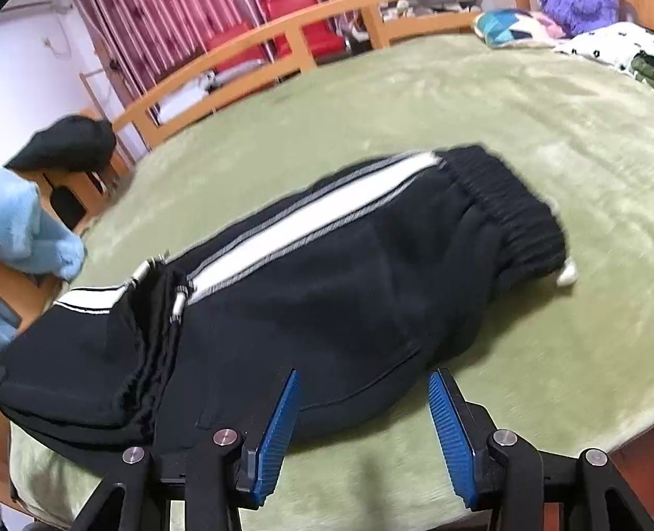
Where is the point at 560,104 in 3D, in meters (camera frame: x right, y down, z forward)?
(0.364, -0.276, 0.373)

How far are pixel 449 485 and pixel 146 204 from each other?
0.844 meters

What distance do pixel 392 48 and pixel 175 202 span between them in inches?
33.97

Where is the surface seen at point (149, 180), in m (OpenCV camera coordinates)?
(-0.581, -0.282, 0.909)

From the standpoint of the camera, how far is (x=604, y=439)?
0.114 meters

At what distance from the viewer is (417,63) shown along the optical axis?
2.440ft

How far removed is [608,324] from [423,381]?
0.458ft

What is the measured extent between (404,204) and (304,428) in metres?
0.174

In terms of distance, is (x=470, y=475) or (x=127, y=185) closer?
(x=470, y=475)

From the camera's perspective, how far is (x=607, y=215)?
0.210 metres

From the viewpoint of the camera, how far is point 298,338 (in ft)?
0.735

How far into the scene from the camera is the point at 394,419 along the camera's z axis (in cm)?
18.2

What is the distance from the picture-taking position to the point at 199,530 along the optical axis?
0.043 metres

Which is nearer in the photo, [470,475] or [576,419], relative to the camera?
[470,475]

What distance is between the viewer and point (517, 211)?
0.178 metres

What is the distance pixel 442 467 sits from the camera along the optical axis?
0.495 feet

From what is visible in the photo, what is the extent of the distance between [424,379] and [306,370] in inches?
3.08

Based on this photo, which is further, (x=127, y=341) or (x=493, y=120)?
(x=493, y=120)

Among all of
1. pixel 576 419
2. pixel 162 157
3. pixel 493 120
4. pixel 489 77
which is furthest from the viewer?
pixel 162 157

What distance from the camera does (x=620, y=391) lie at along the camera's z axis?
0.408 ft

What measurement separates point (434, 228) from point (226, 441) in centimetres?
18.4

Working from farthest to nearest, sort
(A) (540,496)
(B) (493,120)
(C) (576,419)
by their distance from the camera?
(B) (493,120)
(C) (576,419)
(A) (540,496)

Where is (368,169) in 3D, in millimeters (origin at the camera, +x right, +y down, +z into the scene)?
(36, -89, 287)
